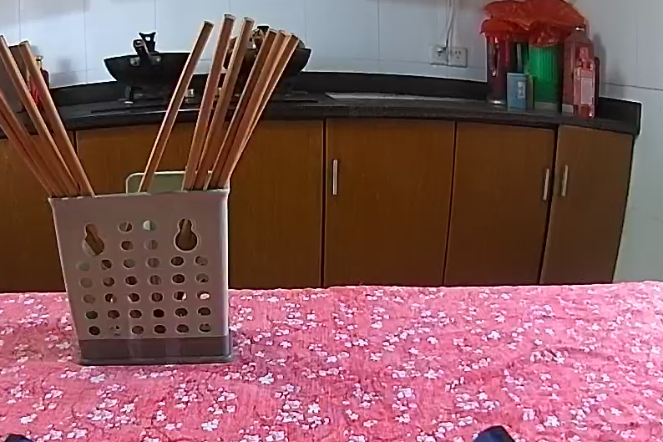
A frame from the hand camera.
> With the gripper opened to 30 centimeters, will the perforated grey utensil holder @ (144,262) fit between the fingers?
yes
